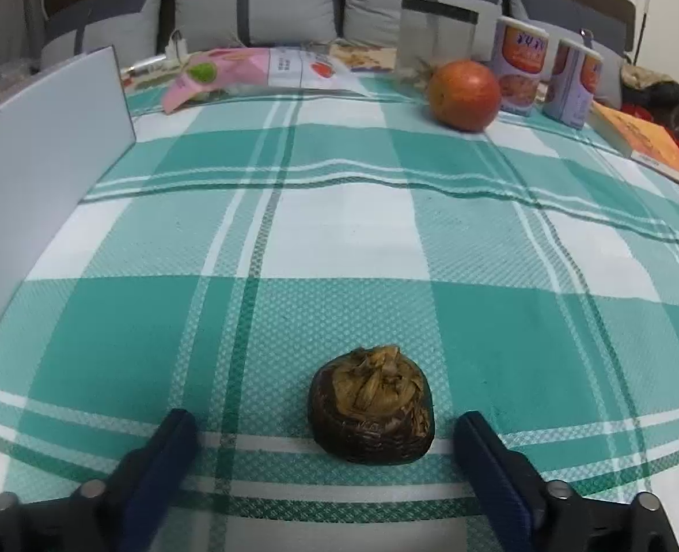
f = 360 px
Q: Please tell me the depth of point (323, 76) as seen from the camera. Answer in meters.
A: 0.329m
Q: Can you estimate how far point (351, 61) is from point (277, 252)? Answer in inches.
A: 32.6in
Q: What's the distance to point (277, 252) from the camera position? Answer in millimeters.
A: 169mm
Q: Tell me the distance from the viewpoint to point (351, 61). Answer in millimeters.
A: 792mm
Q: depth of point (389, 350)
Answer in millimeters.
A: 103mm
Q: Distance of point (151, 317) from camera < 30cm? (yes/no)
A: yes
